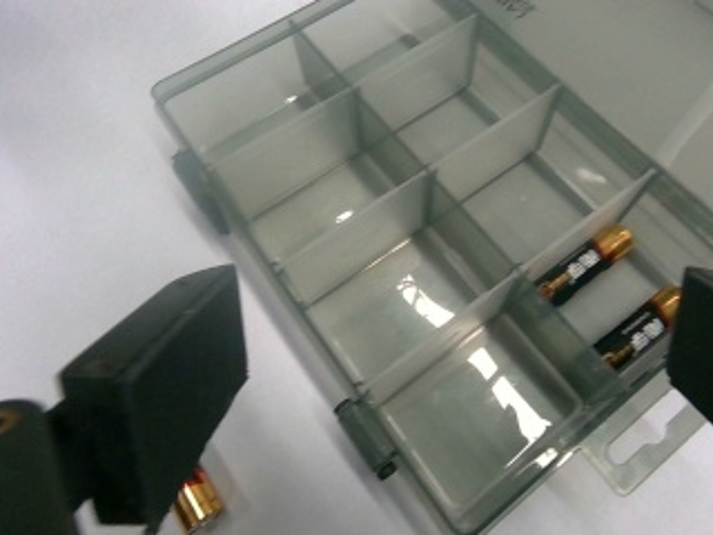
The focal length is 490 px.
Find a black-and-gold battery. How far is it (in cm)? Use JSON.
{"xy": [640, 328], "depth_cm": 17.5}
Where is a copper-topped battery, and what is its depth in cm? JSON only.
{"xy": [609, 246], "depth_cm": 18.7}
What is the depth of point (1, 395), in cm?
18.7
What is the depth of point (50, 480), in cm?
5.1
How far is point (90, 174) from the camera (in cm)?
22.5
